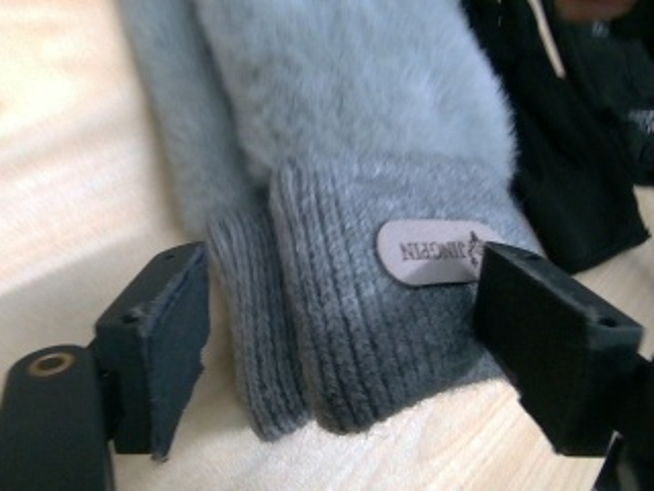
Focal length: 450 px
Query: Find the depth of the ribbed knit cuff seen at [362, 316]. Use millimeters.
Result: 110 mm
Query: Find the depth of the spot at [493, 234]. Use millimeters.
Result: 132 mm
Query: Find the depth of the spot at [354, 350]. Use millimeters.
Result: 108 mm
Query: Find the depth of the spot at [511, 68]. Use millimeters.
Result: 249 mm
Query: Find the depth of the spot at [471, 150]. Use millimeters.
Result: 140 mm
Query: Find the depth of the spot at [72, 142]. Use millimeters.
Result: 132 mm
